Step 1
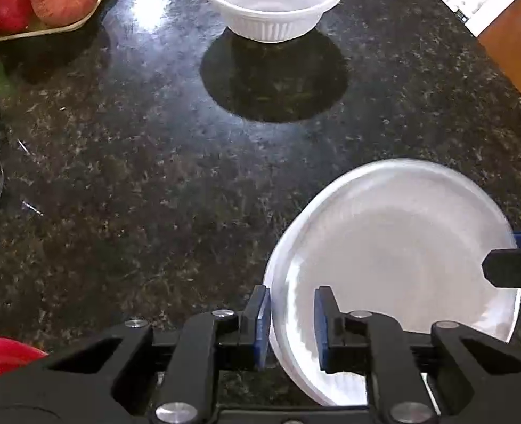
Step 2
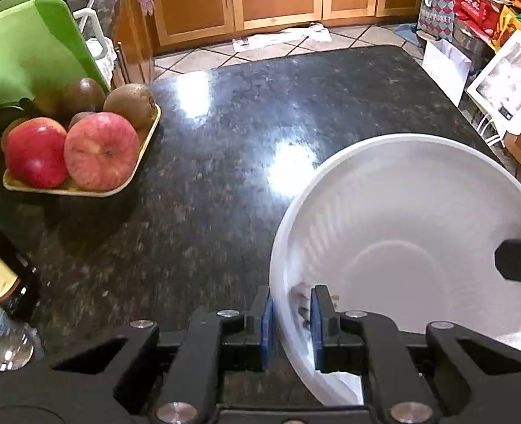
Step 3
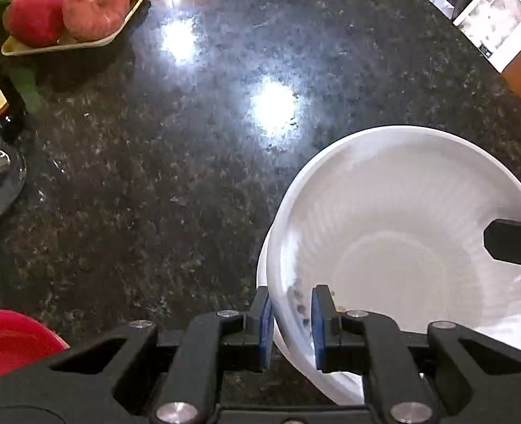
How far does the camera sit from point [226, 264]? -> 26.9 cm
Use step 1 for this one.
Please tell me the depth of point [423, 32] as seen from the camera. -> 37.6 cm
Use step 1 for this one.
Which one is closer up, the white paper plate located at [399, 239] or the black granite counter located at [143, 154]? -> The white paper plate
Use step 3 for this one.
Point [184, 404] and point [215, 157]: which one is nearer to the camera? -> Point [184, 404]
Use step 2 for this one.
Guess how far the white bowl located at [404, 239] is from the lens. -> 18.3 cm
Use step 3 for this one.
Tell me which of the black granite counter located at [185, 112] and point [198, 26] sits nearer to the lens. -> The black granite counter located at [185, 112]
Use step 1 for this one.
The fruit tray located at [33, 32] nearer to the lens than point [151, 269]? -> No
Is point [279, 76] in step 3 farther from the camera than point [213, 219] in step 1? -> Yes
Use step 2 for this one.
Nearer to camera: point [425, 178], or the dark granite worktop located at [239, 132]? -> Point [425, 178]
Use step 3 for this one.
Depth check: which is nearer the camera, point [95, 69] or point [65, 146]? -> Point [65, 146]
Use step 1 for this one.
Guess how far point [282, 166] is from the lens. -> 29.6 cm
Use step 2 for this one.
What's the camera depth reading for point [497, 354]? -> 7.4 cm
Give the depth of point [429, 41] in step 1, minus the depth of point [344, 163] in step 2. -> 20.6 cm
